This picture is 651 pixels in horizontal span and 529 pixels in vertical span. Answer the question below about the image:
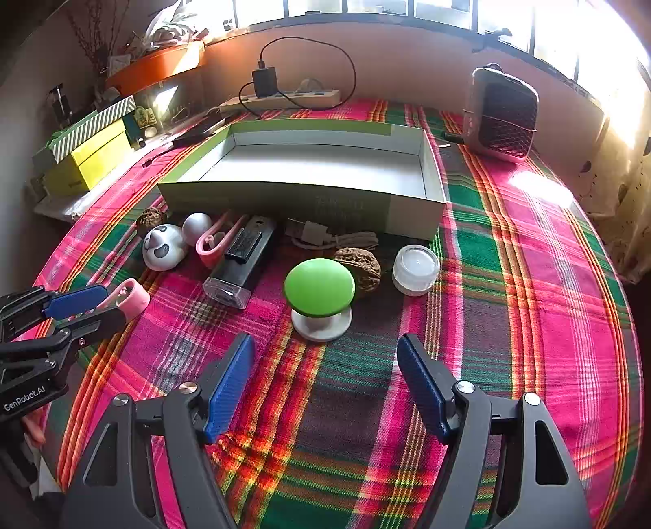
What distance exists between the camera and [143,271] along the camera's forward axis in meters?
0.169

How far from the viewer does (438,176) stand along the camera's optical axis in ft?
0.539

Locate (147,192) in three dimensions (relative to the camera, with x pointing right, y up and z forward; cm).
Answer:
(-22.9, 10.5, 25.4)

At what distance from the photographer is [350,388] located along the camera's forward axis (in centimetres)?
11.4

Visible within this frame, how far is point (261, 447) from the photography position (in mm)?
96

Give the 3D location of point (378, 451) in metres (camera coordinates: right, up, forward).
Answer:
(0.025, -0.083, 0.094)

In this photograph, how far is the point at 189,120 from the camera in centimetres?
48.0

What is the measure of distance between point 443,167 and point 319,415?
272 mm

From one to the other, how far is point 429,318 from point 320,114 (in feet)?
1.248

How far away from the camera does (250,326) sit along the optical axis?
13.9 cm

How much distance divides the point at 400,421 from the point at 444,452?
0.030 metres

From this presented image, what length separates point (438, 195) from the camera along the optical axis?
6.44 inches

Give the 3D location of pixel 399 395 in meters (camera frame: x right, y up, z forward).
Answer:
(0.038, -0.061, 0.110)

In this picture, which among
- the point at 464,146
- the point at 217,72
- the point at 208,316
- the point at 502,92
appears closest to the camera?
the point at 208,316

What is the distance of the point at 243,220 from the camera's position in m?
0.170

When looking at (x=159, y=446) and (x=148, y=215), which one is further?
(x=148, y=215)

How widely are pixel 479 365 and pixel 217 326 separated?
0.154m

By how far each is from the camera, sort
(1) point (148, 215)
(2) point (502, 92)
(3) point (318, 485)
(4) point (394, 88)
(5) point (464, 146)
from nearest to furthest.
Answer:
1. (3) point (318, 485)
2. (1) point (148, 215)
3. (2) point (502, 92)
4. (5) point (464, 146)
5. (4) point (394, 88)

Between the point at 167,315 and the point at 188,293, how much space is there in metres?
0.022

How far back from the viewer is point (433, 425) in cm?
6.5

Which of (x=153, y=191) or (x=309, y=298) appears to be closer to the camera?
(x=309, y=298)

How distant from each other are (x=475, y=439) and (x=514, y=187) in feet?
0.994

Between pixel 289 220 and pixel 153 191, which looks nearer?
pixel 289 220
